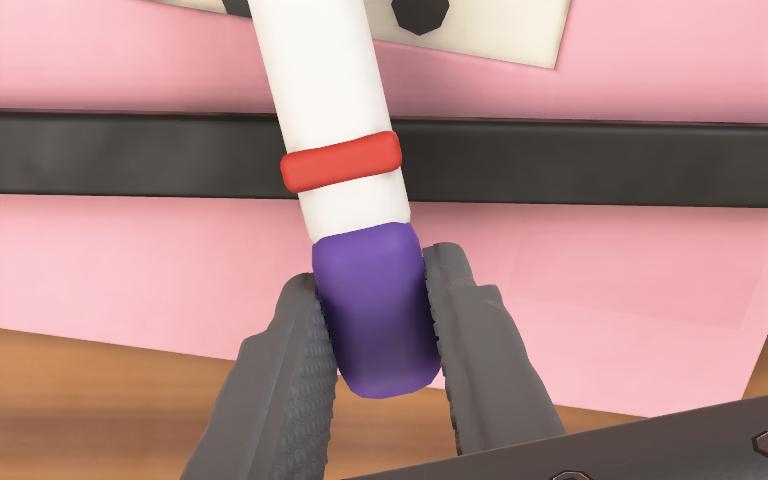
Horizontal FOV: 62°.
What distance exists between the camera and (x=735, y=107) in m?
0.20

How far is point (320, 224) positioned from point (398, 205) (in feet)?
0.07

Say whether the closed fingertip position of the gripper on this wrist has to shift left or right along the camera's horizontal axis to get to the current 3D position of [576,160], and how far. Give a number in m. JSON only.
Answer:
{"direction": "right", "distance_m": 0.060}

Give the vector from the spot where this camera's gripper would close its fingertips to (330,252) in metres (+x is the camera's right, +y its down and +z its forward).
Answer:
(-0.012, -0.013, -0.025)

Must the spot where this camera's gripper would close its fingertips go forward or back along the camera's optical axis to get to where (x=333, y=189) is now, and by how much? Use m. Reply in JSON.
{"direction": "back", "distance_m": 0.026}

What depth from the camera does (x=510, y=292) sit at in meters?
0.23

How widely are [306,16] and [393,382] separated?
0.305ft

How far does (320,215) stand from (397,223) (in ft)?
0.06

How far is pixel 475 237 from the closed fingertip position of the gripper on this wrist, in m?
0.05

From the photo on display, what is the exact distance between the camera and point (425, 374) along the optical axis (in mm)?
166

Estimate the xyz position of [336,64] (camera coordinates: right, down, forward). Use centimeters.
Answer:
(-1.1, -4.2, 15.3)

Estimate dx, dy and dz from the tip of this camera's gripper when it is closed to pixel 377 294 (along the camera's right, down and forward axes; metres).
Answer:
(-0.001, -0.003, -0.025)

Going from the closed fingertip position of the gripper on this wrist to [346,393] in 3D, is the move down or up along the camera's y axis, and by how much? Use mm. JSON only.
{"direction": "down", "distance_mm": 42}

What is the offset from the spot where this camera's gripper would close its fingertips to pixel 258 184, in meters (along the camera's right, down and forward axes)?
(-0.038, -0.034, 0.013)

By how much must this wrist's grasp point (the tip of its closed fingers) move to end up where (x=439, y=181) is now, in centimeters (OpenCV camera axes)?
(1.8, -3.4, 1.3)

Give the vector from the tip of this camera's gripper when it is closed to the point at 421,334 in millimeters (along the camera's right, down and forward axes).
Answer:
(11, 8, -21)

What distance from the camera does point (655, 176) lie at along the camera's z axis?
19.8 cm

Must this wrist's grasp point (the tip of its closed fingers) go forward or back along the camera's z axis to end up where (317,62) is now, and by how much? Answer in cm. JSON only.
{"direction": "back", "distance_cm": 3.2}

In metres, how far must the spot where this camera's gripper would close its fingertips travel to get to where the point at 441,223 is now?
0.04

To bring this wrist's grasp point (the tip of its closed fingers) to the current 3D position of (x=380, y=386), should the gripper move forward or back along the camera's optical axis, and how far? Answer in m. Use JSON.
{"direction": "back", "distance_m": 0.019}
